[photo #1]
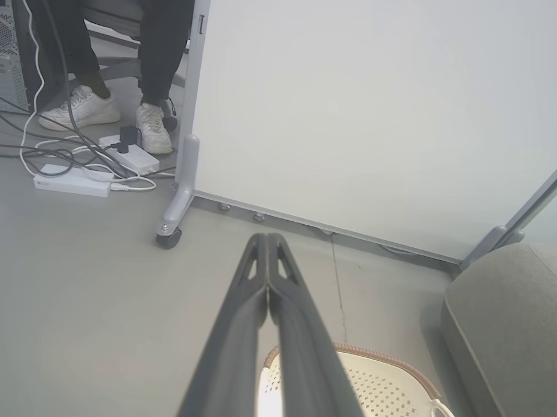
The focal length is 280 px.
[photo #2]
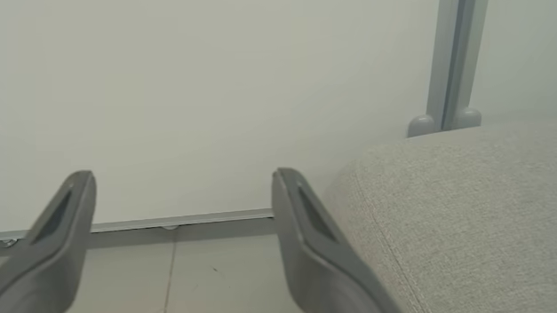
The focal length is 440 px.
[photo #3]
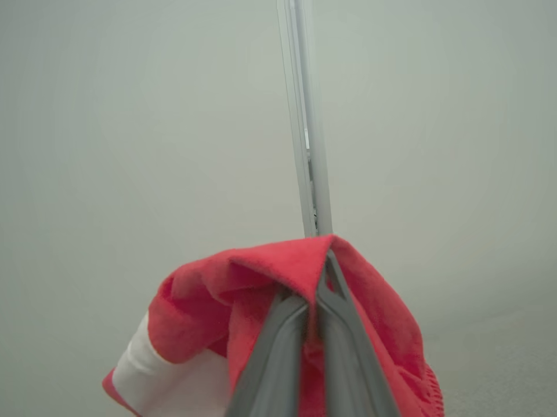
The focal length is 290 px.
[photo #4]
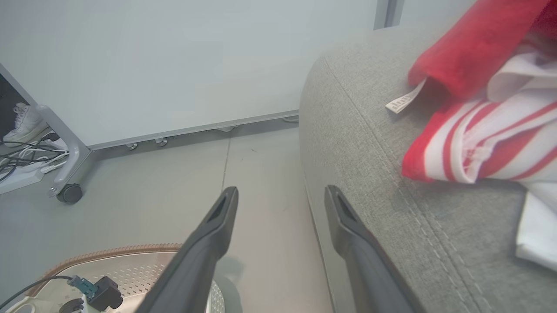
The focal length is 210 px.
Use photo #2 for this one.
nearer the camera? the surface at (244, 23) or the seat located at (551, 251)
seat located at (551, 251)

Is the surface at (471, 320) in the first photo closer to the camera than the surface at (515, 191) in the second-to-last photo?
Yes.

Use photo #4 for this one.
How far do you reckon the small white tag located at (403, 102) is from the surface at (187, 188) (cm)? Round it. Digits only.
61

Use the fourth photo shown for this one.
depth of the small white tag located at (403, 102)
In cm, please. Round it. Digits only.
16

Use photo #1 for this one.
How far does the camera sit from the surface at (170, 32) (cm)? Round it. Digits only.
97

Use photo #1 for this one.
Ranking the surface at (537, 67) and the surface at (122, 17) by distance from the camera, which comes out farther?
surface at (122, 17)

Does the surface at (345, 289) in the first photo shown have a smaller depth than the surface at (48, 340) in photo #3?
No.

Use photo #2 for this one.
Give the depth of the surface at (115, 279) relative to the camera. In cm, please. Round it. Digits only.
80

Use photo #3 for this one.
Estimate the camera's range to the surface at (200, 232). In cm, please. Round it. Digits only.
66

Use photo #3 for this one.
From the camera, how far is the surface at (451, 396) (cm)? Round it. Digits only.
33

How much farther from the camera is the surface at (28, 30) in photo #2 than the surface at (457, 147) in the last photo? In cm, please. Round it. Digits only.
52

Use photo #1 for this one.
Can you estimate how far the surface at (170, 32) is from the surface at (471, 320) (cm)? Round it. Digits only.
122

